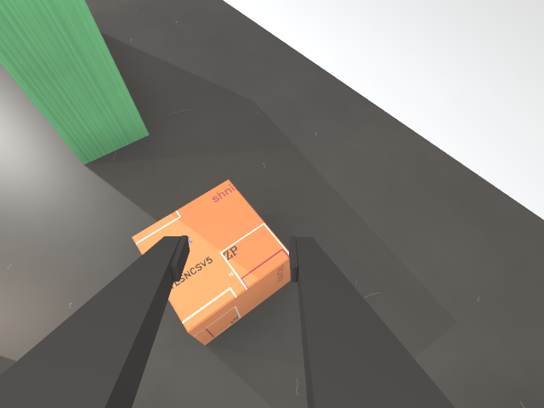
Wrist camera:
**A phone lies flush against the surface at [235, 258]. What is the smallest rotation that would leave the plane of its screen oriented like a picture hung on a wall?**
90°

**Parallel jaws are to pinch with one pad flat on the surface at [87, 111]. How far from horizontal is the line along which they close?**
0°

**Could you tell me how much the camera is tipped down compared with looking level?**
59°

